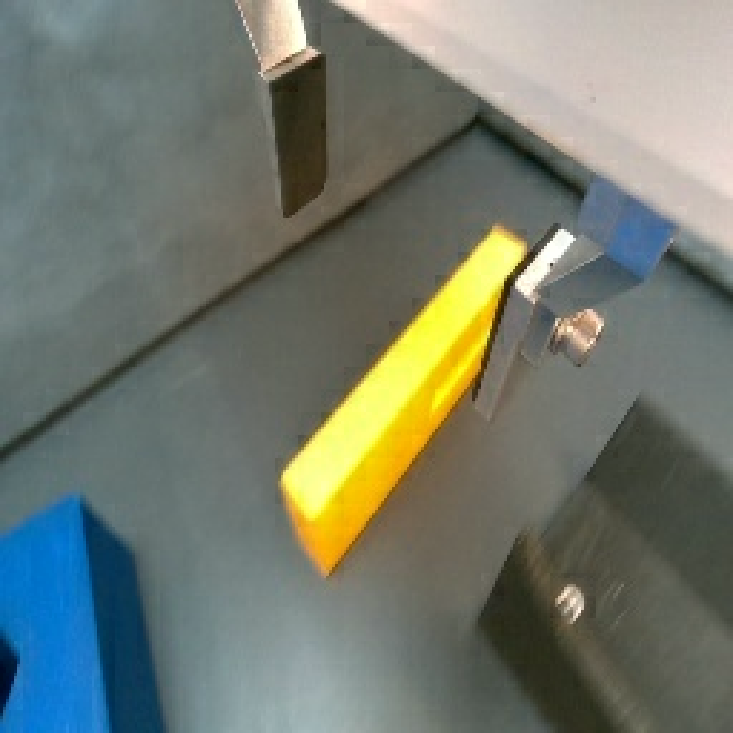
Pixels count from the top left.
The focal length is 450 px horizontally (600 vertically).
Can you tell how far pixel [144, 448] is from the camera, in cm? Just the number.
24.8

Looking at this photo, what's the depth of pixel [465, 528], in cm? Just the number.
21.9

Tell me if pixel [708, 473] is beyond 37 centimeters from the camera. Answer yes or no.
No.

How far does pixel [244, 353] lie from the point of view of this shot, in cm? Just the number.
27.6

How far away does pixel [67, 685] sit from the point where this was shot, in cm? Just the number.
14.8

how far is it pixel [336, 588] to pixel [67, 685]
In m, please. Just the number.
0.106

